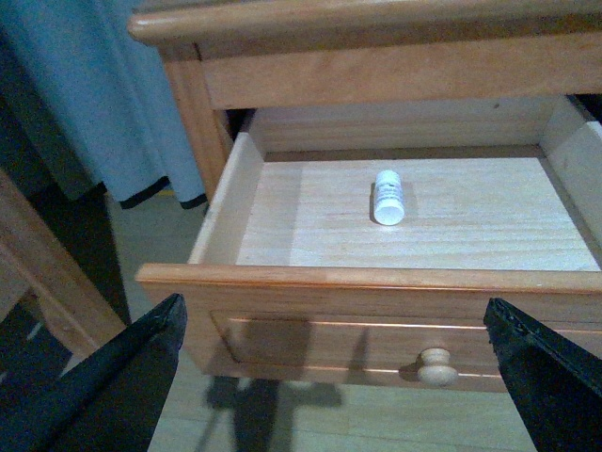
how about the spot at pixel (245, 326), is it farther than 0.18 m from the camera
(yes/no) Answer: yes
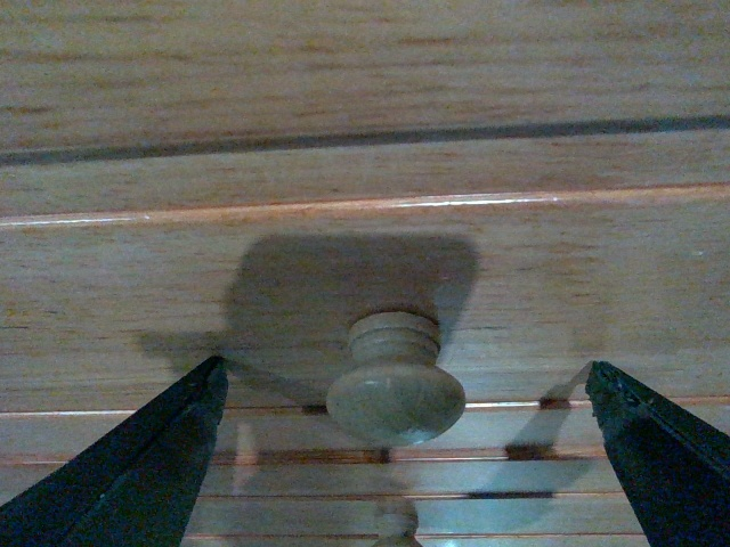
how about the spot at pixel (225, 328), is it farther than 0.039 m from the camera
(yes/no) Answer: yes
